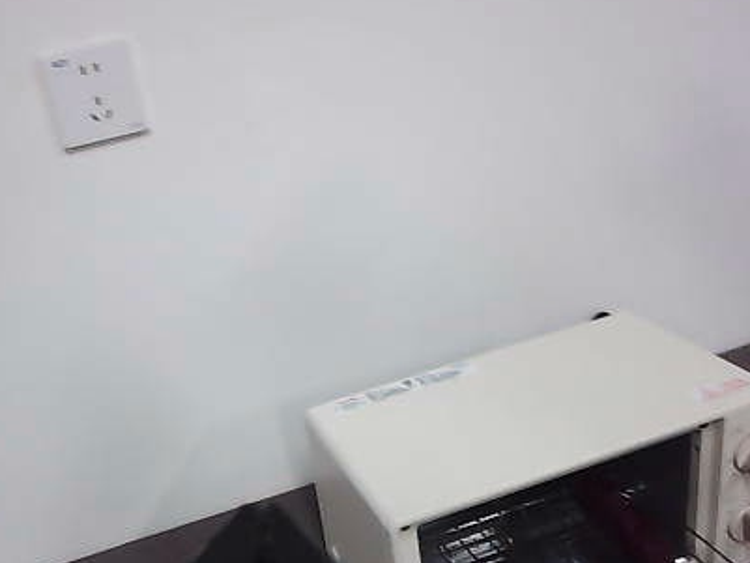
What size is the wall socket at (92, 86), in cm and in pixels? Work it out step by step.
Actual size ≈ 8.6 cm
Endpoints: (83, 49), (106, 141)
Size in the image = √((106 − 83)² + (141 − 49)²) = 95 px
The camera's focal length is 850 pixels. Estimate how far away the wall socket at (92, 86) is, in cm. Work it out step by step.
Depth = focal length × actual size / size in the image = 850 × 8.6 / 95 = 76.9 cm
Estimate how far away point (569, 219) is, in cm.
102.5
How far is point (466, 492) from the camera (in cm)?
65.6
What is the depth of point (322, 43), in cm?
86.1
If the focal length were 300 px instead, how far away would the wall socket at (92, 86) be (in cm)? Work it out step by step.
Depth = focal length × actual size / size in the image = 300 × 8.6 / 95 = 27.2 cm
